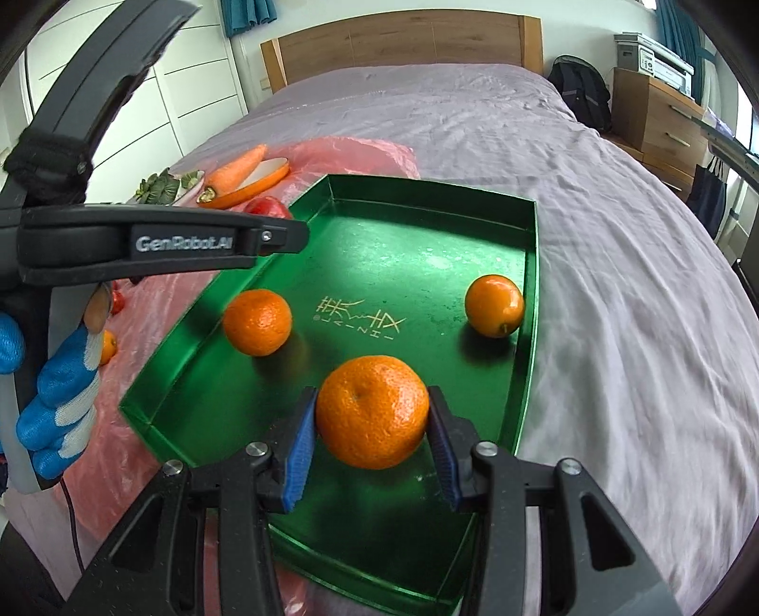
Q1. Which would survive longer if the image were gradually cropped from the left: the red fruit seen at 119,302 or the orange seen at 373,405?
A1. the orange

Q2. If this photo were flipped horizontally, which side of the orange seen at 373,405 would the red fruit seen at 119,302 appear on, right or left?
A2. right

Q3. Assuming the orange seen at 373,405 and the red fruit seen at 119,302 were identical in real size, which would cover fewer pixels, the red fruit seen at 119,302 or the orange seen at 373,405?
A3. the red fruit

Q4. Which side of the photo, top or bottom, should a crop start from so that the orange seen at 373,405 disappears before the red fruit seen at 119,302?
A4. bottom

